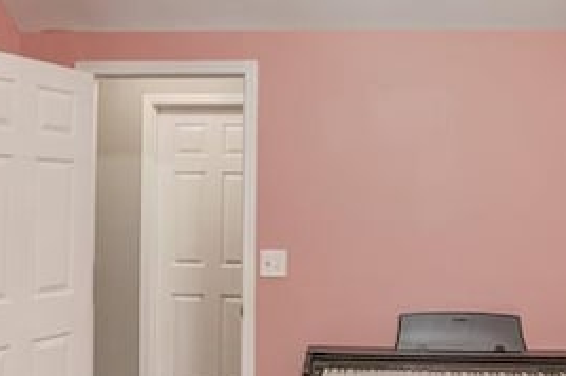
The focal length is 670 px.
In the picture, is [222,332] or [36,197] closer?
[36,197]

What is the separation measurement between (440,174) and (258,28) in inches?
42.8

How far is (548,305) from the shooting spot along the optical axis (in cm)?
295

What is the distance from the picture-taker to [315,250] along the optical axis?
10.3 ft

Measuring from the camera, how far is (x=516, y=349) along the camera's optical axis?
9.12 feet

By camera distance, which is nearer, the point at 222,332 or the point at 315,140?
the point at 315,140

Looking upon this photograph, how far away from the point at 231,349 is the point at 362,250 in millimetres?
1711

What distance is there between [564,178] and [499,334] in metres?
0.78

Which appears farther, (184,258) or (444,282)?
(184,258)

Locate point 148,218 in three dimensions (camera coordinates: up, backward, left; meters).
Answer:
(-0.20, -4.46, 0.83)

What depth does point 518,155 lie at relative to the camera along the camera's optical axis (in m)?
3.00

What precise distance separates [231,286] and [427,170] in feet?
6.14

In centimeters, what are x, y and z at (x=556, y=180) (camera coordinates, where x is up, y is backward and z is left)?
(3, -296, -126)

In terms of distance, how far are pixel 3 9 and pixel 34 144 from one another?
725 millimetres

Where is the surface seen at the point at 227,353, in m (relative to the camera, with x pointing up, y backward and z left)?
(-1.08, -4.48, 0.34)

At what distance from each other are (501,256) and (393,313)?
56 centimetres

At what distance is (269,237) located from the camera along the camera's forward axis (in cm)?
319

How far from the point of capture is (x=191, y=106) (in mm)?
4499

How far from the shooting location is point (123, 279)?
448 cm

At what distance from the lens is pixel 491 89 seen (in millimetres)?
3033

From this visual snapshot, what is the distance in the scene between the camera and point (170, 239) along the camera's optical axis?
4.56 metres
